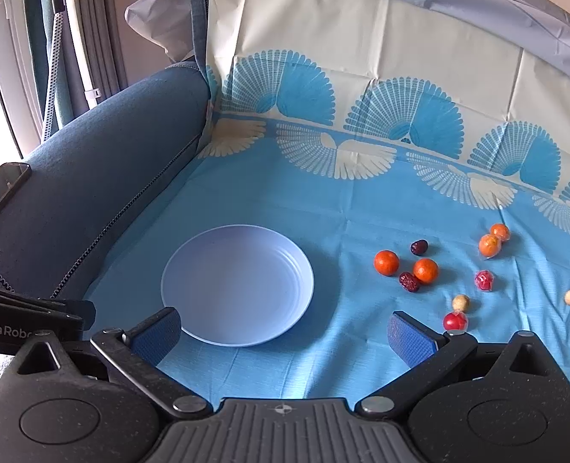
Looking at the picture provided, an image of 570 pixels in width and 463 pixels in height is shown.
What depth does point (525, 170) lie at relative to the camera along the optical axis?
1.881ft

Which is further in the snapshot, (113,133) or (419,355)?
(113,133)

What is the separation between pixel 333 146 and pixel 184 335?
48.2cm

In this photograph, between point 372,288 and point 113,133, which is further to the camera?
point 113,133

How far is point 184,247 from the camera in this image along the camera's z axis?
0.417 m

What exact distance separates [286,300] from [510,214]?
18.75 inches

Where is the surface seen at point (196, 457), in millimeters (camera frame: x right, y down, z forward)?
(-15, 37, 41)

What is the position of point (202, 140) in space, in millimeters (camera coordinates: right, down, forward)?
(-179, -199, 659)

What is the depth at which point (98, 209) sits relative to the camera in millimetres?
400

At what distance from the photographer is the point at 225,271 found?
414 millimetres

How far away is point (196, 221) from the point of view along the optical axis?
1.585 feet

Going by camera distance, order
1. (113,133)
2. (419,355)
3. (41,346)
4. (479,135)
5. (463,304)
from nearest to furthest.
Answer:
(41,346), (419,355), (463,304), (113,133), (479,135)

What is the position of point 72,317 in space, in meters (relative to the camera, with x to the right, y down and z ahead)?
(-0.100, 0.040, 0.121)

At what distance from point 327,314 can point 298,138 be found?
42.0cm

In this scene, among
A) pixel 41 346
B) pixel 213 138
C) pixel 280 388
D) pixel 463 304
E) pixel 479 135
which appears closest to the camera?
pixel 41 346

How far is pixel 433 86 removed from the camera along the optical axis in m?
0.554

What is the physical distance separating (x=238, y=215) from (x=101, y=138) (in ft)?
0.834

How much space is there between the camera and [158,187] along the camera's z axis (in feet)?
1.760

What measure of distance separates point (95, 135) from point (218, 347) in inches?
14.41

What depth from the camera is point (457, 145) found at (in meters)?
0.602

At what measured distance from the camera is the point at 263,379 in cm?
31.5

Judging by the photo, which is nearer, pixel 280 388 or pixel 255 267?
pixel 280 388

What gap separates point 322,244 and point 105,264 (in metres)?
0.320
